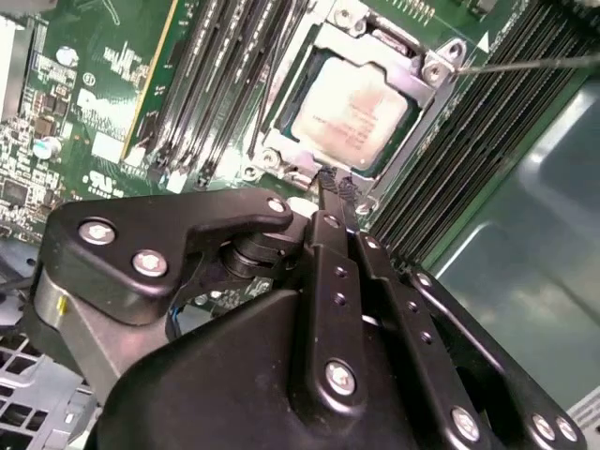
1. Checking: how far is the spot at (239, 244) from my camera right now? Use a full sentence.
From where the picture was taken, the spot at (239, 244) is about 10.8 centimetres away.
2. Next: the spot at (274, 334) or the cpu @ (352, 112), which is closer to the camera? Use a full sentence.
Of the cpu @ (352, 112) and the spot at (274, 334), the one nearer the lens is the spot at (274, 334).
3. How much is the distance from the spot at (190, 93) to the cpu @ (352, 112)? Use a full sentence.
The real-world distance between the spot at (190, 93) and the cpu @ (352, 112) is approximately 7.2 centimetres.
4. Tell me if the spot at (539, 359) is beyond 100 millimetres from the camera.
yes
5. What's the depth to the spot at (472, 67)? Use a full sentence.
The camera is separated from the spot at (472, 67) by 16.7 centimetres.
